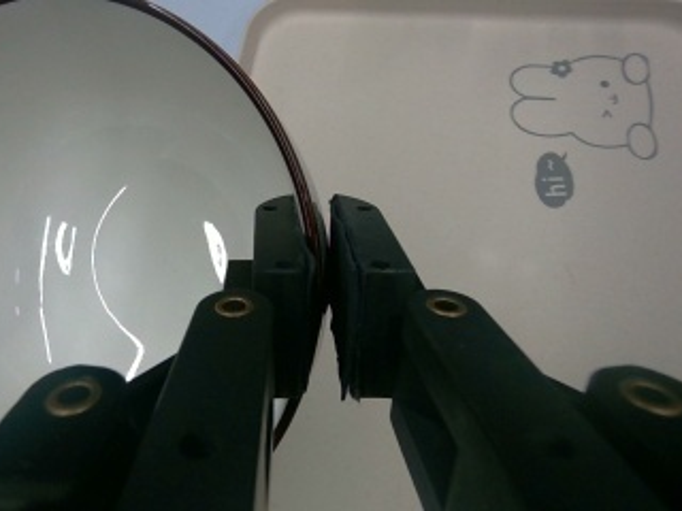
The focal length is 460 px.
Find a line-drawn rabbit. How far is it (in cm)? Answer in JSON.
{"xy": [589, 101], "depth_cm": 24.9}
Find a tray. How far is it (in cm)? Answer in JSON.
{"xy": [427, 128], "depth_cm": 25.8}
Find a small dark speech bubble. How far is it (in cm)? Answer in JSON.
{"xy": [557, 179], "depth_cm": 23.7}
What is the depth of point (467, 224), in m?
0.237
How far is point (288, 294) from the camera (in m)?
0.082
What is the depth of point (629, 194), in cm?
22.9
